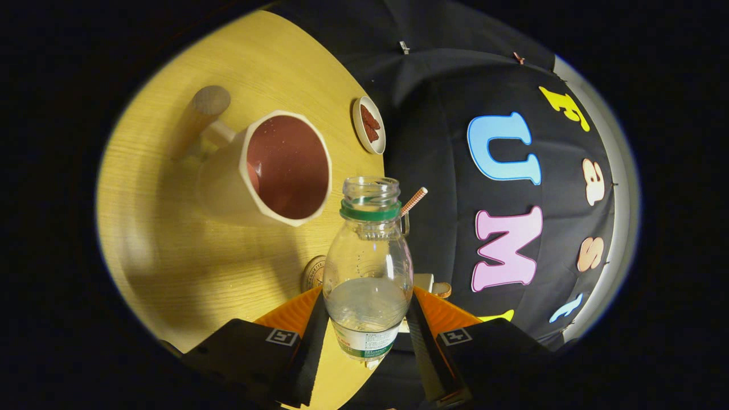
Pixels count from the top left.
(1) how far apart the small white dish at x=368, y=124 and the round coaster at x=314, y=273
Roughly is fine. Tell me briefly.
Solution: Around 480 millimetres, point to point.
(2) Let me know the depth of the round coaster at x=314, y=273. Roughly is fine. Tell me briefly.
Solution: 253 millimetres.
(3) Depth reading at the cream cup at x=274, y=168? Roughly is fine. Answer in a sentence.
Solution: It's roughly 156 millimetres from the lens.
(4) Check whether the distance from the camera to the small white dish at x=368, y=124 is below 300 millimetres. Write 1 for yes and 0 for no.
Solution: 0
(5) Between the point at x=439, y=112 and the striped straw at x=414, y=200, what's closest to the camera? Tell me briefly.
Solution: The striped straw at x=414, y=200, by the look of it.
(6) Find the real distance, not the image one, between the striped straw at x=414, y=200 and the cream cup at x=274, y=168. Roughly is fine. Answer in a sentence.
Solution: I'd say 245 millimetres.
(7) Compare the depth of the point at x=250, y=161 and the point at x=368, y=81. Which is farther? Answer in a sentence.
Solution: That would be the point at x=368, y=81.
